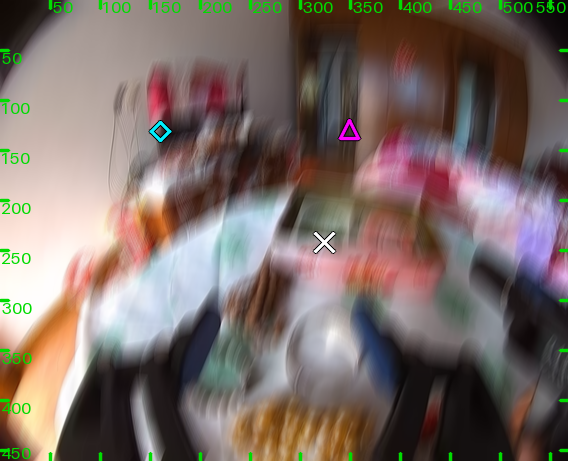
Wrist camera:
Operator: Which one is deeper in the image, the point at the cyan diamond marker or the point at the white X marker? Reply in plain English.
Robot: My answer is the point at the cyan diamond marker.
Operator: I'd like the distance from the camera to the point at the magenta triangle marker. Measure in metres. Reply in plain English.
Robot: Its depth is about 3.428 m.
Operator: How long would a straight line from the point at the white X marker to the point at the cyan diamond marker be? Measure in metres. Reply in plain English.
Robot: It comes to 1.313 m.
